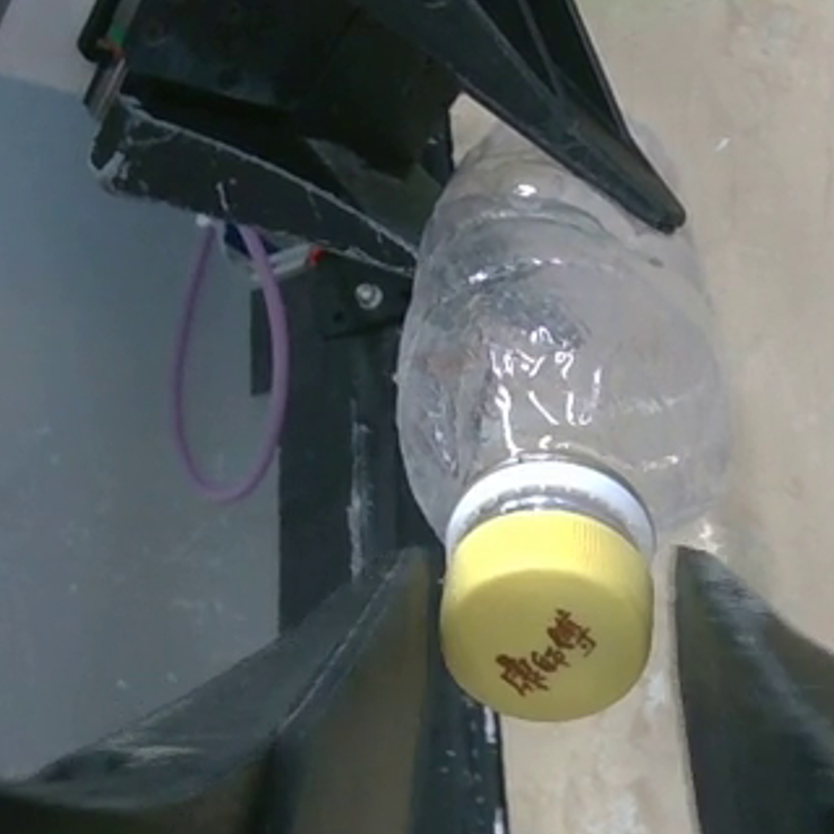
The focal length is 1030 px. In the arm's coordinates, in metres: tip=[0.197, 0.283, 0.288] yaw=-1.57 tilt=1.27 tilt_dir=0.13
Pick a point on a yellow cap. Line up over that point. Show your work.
Yellow cap: pixel (548, 595)
Spot straight below the gripper: (550, 571)
Offset right in the image ≈ 0.006 m
Offset up in the image ≈ -0.007 m
Image right, in the arm's axes = (cos(yaw), sin(yaw)) = (cos(-1.57), sin(-1.57)) = (0.001, -1.000)
Image up, in the arm's axes = (-sin(yaw), cos(yaw)) = (1.000, 0.001)
Move = offset right × image right + offset up × image up = 0.006 × (0.001, -1.000) + (-0.007) × (1.000, 0.001) = (-0.007, -0.006) m
Target = tip + move = (0.197, 0.283) + (-0.007, -0.006) = (0.190, 0.277) m
Length of the move = √((-0.007)² + (-0.006)²) = 0.009 m
Lined up before moving (within 0.02 m)? 0.009 < 0.02, so yes
